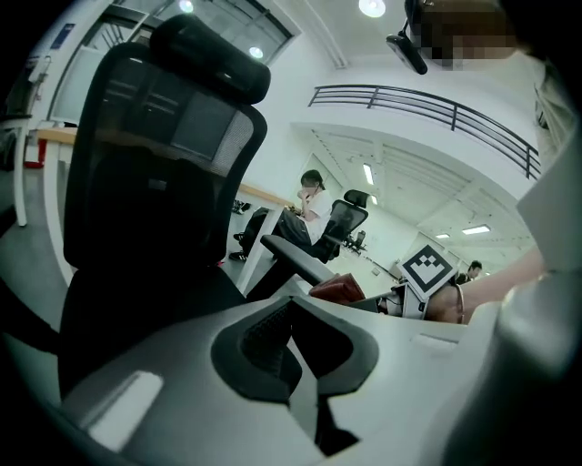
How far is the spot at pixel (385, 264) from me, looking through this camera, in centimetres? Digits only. 474.3
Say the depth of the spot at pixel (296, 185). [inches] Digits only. 152.0
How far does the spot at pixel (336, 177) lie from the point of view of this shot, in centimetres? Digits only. 521.7
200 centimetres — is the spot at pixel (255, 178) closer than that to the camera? No
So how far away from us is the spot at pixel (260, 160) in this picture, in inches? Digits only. 109.1
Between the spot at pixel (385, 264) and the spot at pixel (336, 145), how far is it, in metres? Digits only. 4.654
